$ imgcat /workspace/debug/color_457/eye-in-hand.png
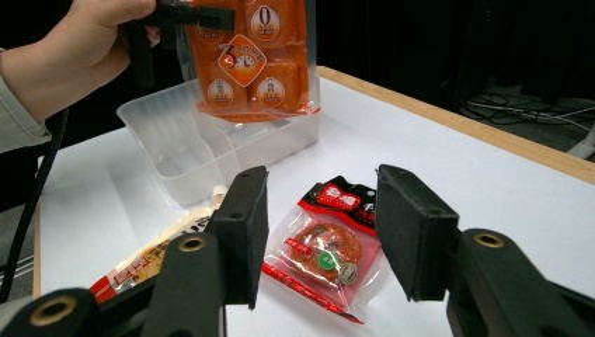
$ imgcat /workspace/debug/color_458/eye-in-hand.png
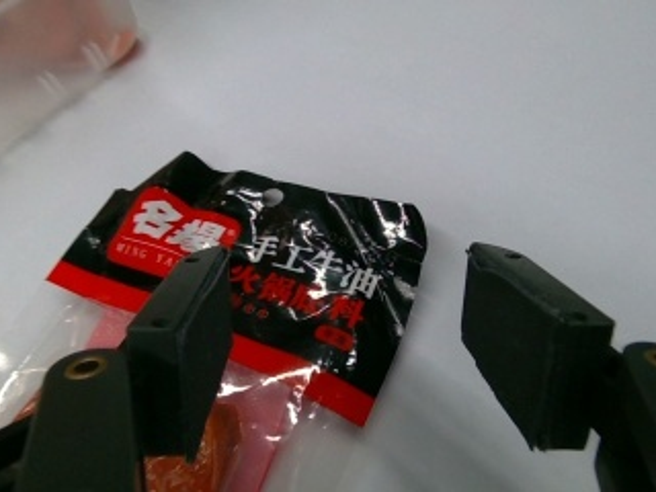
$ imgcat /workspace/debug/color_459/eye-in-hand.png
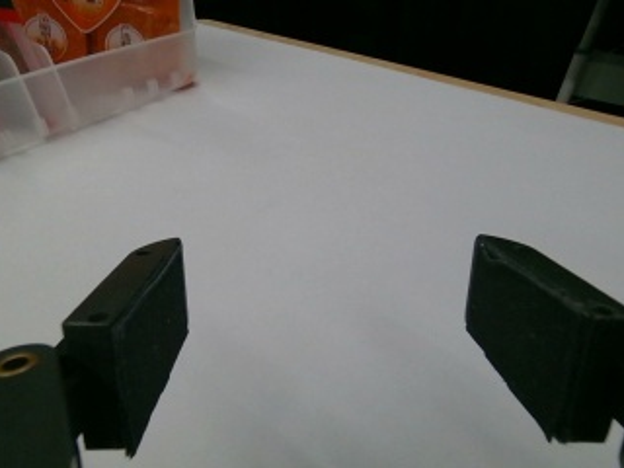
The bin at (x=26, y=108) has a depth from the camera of 0.286 m.
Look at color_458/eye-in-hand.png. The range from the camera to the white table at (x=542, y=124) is 0.170 m.
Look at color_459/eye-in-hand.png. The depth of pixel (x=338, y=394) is 0.158 m.
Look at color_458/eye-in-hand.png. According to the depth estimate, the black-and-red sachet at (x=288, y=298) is 0.133 m from the camera.
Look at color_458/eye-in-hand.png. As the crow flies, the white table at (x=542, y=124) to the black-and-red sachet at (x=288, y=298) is 0.117 m.
